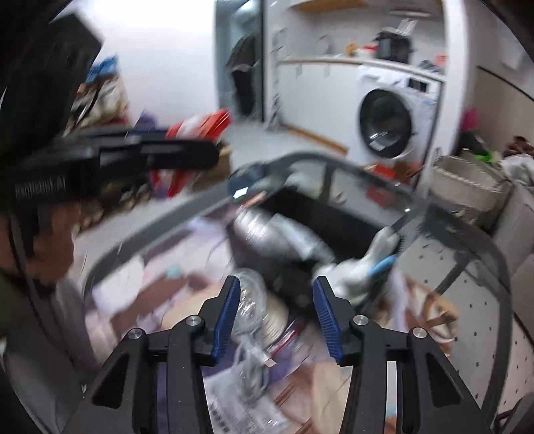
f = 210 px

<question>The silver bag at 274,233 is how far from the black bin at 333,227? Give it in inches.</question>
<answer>Estimated: 3.8 inches.</answer>
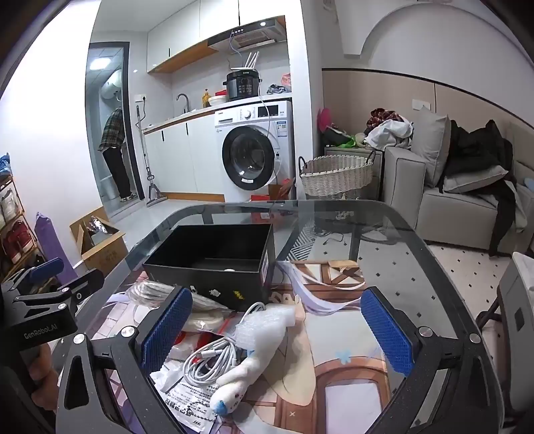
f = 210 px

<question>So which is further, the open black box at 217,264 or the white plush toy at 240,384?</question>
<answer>It would be the open black box.</answer>
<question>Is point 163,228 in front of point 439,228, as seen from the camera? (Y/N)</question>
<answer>Y.</answer>
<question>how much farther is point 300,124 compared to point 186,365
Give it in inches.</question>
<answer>That's about 41.0 inches.</answer>
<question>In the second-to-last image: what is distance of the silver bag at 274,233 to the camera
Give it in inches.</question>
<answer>8.2 inches from the camera.</answer>
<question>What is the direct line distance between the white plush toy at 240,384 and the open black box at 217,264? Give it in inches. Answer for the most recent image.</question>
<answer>Best guess: 9.0 inches.</answer>
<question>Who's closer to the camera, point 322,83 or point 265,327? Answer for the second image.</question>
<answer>Point 265,327, by the look of it.</answer>
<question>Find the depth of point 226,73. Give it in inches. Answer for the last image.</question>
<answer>65.0 inches from the camera.</answer>
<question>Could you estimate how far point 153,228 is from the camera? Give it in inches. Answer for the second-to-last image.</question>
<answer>I'd say 12.9 inches.</answer>
